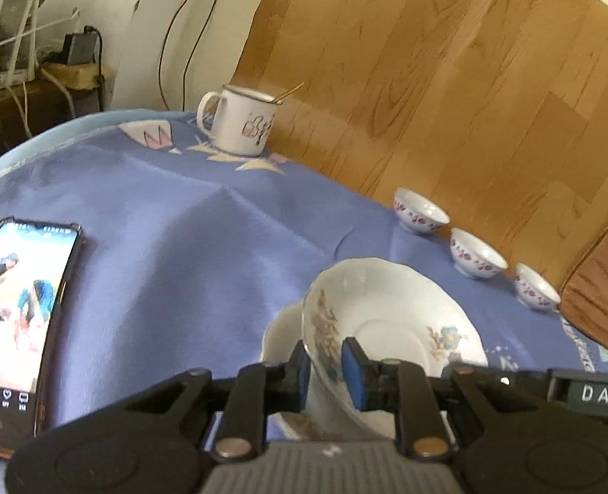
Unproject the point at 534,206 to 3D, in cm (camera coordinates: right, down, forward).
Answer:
(38.8, -7.6, 46.8)

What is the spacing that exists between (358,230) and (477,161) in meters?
0.269

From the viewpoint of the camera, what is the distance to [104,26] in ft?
1.313

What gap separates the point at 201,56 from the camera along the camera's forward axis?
0.536 m

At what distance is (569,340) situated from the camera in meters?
0.353

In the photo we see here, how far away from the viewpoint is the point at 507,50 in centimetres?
38.1

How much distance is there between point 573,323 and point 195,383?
600mm

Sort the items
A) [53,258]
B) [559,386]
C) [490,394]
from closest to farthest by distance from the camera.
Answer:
1. [490,394]
2. [559,386]
3. [53,258]

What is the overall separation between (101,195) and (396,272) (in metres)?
0.241

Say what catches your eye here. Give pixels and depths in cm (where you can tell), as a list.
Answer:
- enamel mug (243, 119): 41.5 cm
- white floral plate (395, 321): 19.2 cm
- lit phone (10, 316)

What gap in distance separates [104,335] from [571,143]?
63.2 cm

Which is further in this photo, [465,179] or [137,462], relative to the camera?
[465,179]

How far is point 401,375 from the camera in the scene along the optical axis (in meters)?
0.091

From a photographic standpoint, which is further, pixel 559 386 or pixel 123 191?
pixel 123 191

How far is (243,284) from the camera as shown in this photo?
224 mm

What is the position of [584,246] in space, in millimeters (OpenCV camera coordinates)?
(510, -11, 455)

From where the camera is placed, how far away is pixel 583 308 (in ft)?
1.513

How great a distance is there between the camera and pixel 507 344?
0.932 feet
